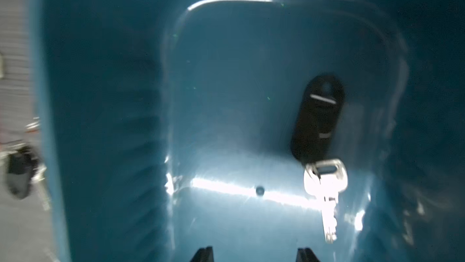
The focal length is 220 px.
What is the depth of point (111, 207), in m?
0.11
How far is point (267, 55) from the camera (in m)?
0.12
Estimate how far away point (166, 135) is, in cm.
13.5
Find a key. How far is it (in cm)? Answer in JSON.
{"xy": [326, 180], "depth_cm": 13.4}
